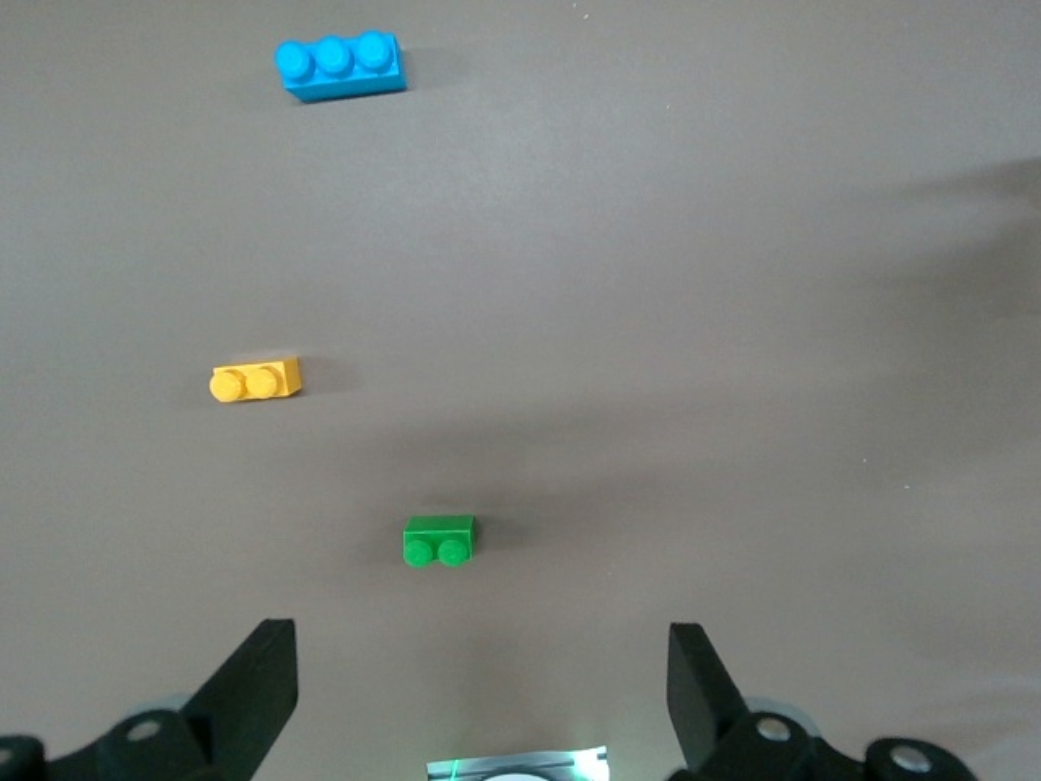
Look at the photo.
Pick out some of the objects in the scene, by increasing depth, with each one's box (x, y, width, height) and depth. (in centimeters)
blue toy brick: [275, 31, 132, 72], 49.7 cm
yellow toy brick: [210, 356, 93, 48], 54.5 cm
green toy brick: [403, 516, 72, 52], 57.5 cm

